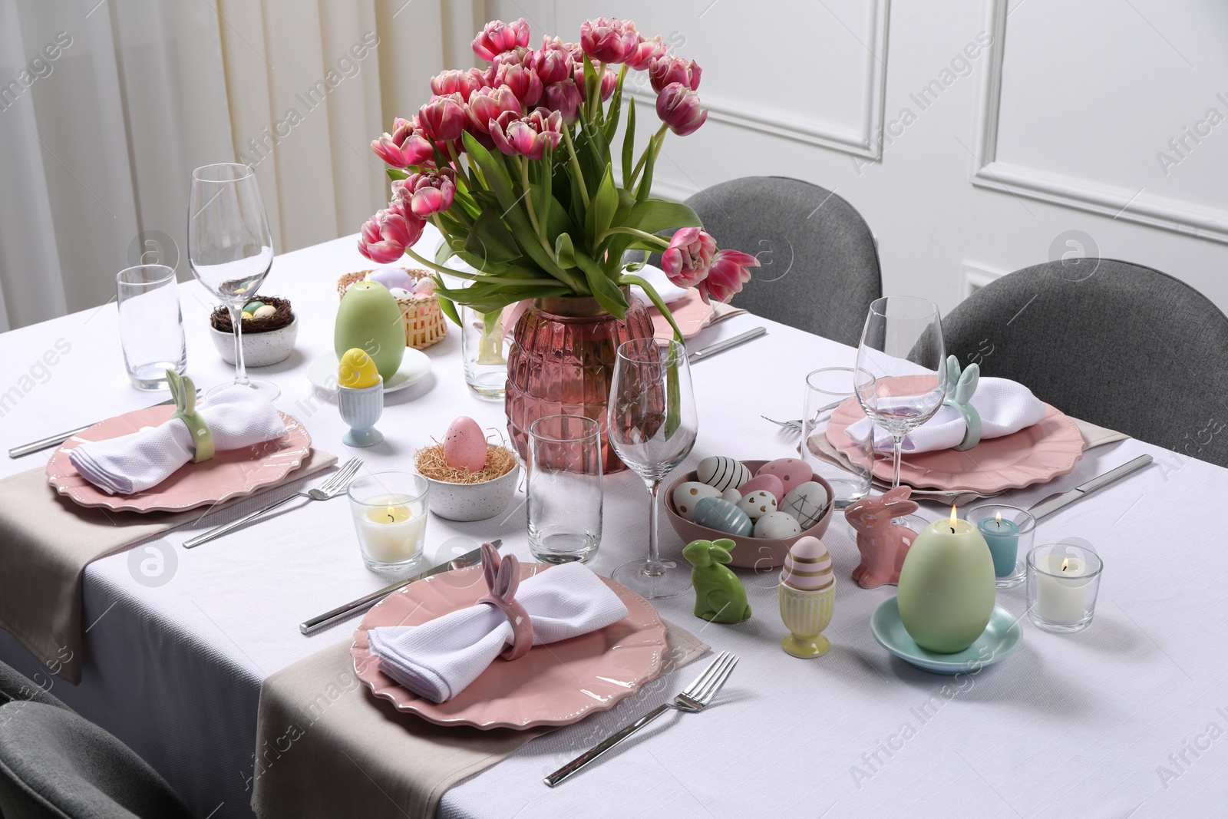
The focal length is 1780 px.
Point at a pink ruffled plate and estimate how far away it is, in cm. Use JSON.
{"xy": [525, 677], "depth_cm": 140.8}
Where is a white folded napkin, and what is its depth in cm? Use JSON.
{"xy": [488, 630], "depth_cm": 142.8}
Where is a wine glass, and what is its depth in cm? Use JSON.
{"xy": [651, 442], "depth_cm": 147.9}
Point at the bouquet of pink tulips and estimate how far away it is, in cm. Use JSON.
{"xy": [546, 176], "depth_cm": 160.0}
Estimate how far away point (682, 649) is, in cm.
145.0
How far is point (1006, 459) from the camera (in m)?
1.72
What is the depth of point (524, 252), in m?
1.65
